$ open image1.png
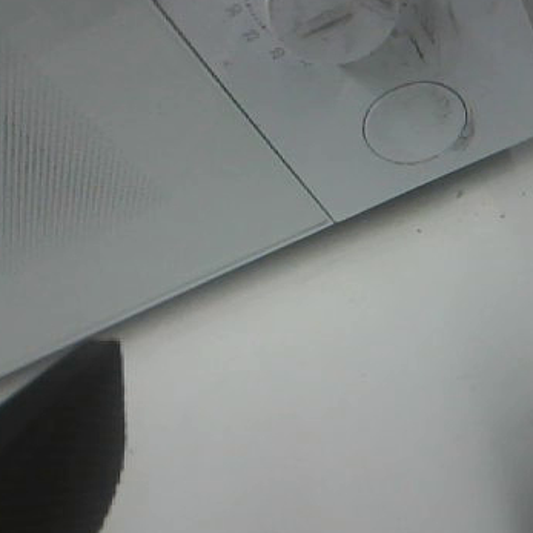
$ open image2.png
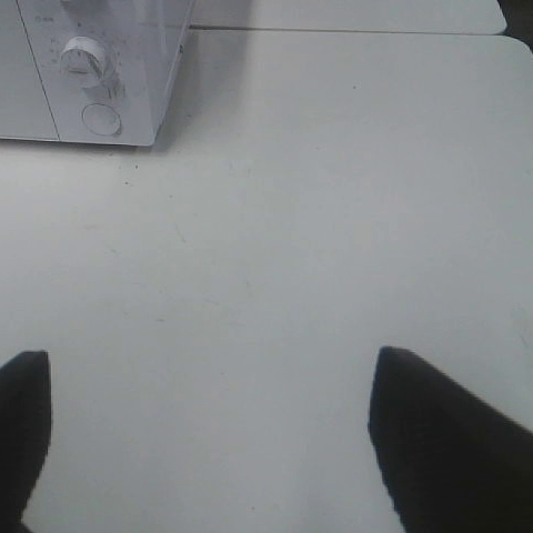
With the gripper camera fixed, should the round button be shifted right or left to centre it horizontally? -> Right.
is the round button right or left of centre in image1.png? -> Right.
